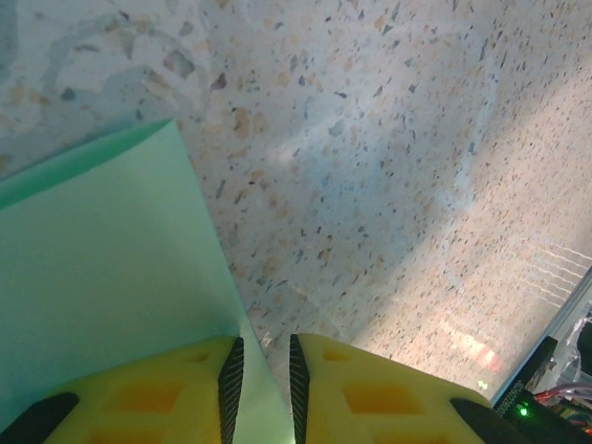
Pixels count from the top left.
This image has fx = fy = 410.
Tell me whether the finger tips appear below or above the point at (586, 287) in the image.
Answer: Below.
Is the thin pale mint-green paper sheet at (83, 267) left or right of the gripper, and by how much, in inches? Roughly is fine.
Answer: 1 in left.
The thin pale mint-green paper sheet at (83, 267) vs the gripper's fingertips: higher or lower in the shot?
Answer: Higher.
